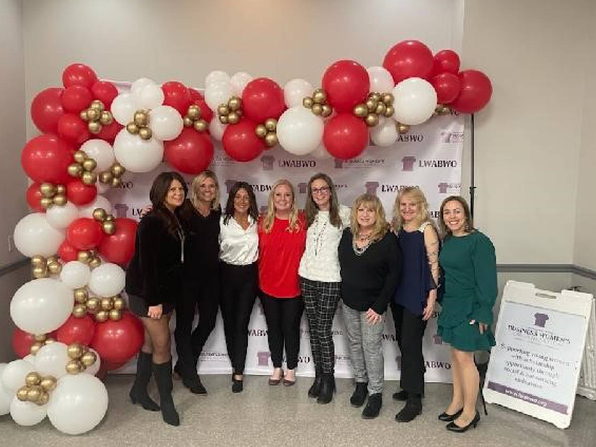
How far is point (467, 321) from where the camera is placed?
2.56m

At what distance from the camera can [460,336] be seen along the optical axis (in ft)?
8.43

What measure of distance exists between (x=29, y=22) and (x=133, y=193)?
1.41 meters

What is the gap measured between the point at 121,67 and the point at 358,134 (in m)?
1.84

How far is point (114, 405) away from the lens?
2858 millimetres

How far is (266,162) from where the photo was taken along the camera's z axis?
3.24 meters

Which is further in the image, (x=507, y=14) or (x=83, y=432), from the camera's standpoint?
(x=507, y=14)

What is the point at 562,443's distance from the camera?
2.53 metres

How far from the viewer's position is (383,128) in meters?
2.85

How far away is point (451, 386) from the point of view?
320 centimetres

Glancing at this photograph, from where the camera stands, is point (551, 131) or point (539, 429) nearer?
point (539, 429)

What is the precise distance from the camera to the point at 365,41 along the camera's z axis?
3.44 meters

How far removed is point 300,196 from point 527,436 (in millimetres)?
1918

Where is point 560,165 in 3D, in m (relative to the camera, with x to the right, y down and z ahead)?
(1.76, -0.39, 3.25)

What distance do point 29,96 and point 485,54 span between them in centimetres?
314

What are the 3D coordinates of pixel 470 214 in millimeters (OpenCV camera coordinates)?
(1009, -55, 2832)

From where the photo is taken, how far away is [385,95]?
275cm

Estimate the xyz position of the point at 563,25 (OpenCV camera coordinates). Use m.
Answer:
(1.75, -1.31, 3.18)

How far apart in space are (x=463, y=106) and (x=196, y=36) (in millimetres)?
1894

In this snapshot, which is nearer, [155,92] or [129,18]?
[155,92]

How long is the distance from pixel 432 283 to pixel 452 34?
1.86 m
